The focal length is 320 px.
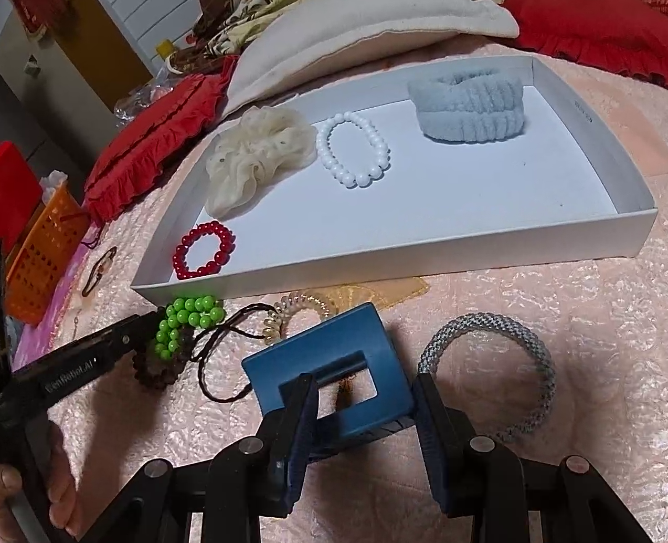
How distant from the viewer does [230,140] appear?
296mm

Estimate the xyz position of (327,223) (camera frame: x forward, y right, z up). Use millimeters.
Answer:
(206, -4, 30)

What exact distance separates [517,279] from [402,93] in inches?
8.50

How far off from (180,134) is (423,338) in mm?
401

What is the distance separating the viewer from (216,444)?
14.8cm

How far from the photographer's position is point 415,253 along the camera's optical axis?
0.140 metres

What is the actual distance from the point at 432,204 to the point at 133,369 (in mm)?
247

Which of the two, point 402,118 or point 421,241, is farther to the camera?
point 402,118

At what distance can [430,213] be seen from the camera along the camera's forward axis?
178 mm

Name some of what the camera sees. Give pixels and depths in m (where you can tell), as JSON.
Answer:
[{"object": "white bead bracelet", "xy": [356, 180]}, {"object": "blue rectangular hair clip", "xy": [303, 354], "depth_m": 0.126}, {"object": "blue-grey scrunchie", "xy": [467, 106], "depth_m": 0.180}, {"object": "cream scrunchie", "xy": [256, 154], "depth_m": 0.242}, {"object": "orange basket", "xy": [42, 259]}, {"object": "red bead bracelet", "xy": [182, 264]}]

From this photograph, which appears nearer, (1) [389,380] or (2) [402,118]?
(1) [389,380]

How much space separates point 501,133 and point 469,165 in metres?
0.036

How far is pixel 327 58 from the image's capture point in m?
0.333

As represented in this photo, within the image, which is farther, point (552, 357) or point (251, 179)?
point (251, 179)

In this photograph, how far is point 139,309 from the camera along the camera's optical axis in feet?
0.830

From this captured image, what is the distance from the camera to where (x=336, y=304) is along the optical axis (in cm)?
16.9

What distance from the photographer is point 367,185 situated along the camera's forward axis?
0.213 meters

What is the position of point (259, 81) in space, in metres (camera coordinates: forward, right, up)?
(0.372, -0.103, 0.256)
